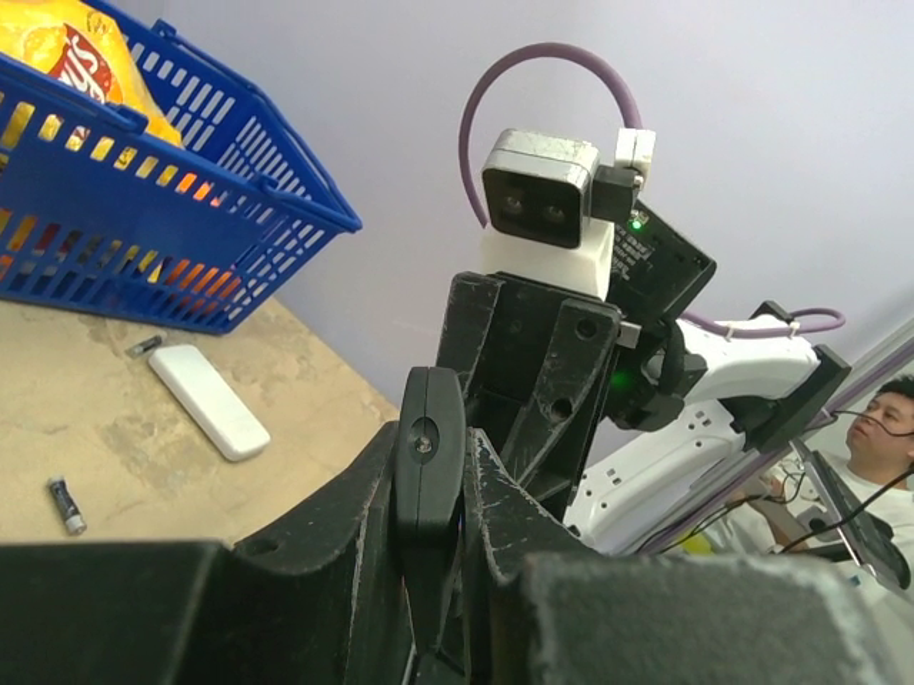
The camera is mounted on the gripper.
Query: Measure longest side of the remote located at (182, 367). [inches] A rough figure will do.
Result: 5 inches.
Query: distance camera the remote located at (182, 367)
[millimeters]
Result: 528 millimeters.
